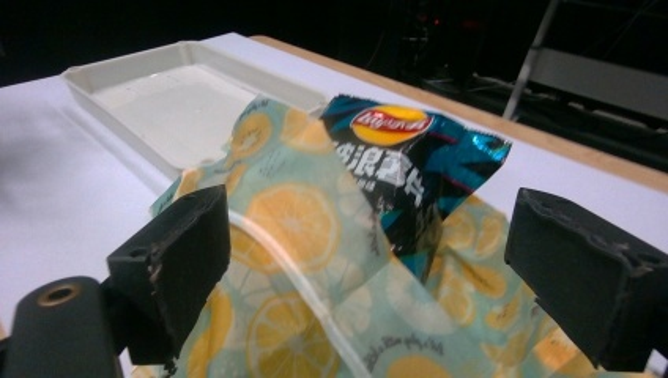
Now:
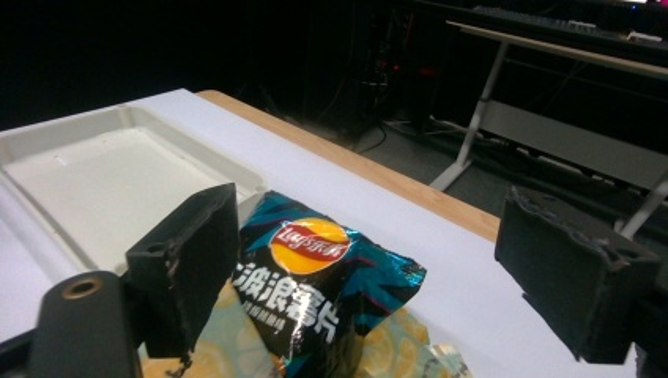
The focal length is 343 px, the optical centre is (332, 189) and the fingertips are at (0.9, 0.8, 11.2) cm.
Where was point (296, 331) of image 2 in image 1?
[387, 190]
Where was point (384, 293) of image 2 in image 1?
[465, 171]
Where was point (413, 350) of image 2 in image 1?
[497, 223]
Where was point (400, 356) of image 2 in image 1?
[483, 231]
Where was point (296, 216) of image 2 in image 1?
[371, 105]
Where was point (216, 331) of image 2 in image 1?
[318, 176]
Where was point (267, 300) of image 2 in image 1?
[354, 168]
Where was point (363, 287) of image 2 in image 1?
[443, 167]
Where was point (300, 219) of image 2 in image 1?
[375, 106]
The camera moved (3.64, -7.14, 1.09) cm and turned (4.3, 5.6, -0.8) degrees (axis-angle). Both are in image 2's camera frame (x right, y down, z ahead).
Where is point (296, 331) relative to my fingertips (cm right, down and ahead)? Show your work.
In image 1: (387, 190)
Lens distortion: small
Corrected for the turn = (387, 190) rotated by (-4.3, -5.6, 0.8) degrees = (353, 216)
Parallax in y = 216 − 331 = -115 px
Pixels from centre = 216 − 189 = 27 px
Depth = (focal length × move down − pixels from centre × move ahead) / parallax = (343 × (-7.14) − 27 × 1.09) / (-115) = (-2449.02 − 29.43) / (-115) = -2478.45 / (-115) = 21.6 cm
Right of the camera = (x − centre x) × depth / focal length = (296 − 332) × 21.6 / 343 = -2.3 cm
Down from the camera = (y − centre y) × depth / focal length = (331 − 189) × 21.6 / 343 = 8.9 cm
From the fingertips = (right, down, depth) − fingertips = (-2.3, 8.9, 21.6) − (0.9, 0.8, 11.2) = (-3.2, 8.1, 10.4) cm
Between the fingers? no
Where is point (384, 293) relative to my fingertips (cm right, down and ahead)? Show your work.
In image 1: (465, 171)
Lens distortion: small
Corrected for the turn = (465, 171) rotated by (-4.3, -5.6, 0.8) degrees = (428, 199)
Parallax in y = 199 − 293 = -94 px
Pixels from centre = 199 − 189 = 10 px
Depth = (focal length × move down − pixels from centre × move ahead) / parallax = (343 × (-7.14) − 10 × 1.09) / (-94) = (-2449.02 − 10.9) / (-94) = -2459.92 / (-94) = 26.2 cm
Right of the camera = (x − centre x) × depth / focal length = (384 − 332) × 26.2 / 343 = 4.0 cm
Down from the camera = (y − centre y) × depth / focal length = (293 − 189) × 26.2 / 343 = 7.9 cm
From the fingertips = (right, down, depth) − fingertips = (4.0, 7.9, 26.2) − (0.9, 0.8, 11.2) = (3.1, 7.1, 15.0) cm
Between the fingers? no
